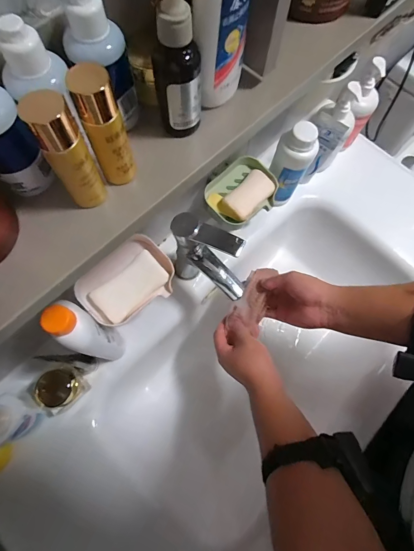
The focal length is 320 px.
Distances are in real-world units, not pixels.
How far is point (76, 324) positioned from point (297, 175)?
0.447 metres

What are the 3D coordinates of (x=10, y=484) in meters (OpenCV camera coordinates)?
(-0.304, 0.324, 0.497)

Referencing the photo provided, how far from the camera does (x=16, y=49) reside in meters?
0.168

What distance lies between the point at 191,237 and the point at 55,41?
0.914 feet

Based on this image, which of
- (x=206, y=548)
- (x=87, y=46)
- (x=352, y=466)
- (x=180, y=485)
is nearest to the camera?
(x=87, y=46)

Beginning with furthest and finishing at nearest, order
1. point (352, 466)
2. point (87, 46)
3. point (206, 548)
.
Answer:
point (206, 548), point (352, 466), point (87, 46)

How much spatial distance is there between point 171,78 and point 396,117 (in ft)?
3.582

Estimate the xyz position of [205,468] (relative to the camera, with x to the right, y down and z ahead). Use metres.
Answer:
(-0.003, 0.357, 0.594)

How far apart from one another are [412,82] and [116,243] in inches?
42.72

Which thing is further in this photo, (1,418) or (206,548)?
(206,548)

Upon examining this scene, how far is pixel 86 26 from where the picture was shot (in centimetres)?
18.5

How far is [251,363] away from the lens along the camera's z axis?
49.1 centimetres

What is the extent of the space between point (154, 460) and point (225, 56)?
0.601 m

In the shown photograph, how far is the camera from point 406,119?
1.018 meters

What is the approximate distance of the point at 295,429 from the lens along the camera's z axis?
1.368ft

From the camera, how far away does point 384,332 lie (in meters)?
0.440

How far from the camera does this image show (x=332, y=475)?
13.80 inches

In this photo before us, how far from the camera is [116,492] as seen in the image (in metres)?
0.537

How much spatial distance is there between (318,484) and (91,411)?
389mm

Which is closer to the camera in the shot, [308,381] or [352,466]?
[352,466]

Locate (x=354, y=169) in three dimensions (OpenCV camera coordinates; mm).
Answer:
(355, -254, 771)

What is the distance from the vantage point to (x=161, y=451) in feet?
1.925

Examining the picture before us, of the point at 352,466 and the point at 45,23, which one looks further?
the point at 352,466
